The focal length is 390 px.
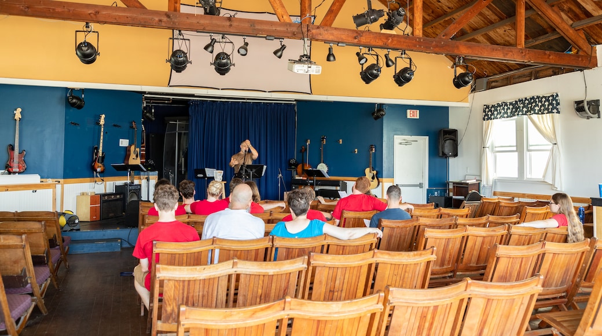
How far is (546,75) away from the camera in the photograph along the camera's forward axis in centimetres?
836

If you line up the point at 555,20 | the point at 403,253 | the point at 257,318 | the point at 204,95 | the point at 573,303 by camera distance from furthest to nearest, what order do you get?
the point at 204,95, the point at 555,20, the point at 573,303, the point at 403,253, the point at 257,318

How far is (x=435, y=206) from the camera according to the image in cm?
980

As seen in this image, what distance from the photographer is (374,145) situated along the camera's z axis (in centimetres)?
995

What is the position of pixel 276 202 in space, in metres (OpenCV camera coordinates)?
(-0.34, 0.49, 5.48)

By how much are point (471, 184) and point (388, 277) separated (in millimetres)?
7665

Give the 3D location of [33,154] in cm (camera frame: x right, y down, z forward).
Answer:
(-540, -27, 779)

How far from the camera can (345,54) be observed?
376 inches

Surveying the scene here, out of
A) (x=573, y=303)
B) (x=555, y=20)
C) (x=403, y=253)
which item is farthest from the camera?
(x=555, y=20)

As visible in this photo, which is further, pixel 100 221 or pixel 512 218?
pixel 100 221

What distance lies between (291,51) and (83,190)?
5.41m

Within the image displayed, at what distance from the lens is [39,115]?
25.7ft

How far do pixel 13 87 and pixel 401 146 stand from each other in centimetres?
877

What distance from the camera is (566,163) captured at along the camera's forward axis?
25.4 ft

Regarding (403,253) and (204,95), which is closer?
(403,253)

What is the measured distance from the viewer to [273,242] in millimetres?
2605

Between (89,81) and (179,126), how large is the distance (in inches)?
127

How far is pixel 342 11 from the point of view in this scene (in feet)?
30.8

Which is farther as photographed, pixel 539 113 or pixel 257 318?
pixel 539 113

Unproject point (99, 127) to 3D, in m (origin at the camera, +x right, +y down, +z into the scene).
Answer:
(-4.46, -0.89, 8.58)

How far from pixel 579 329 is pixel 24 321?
3564 mm

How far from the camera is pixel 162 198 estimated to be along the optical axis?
111 inches

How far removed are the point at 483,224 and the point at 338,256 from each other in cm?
243
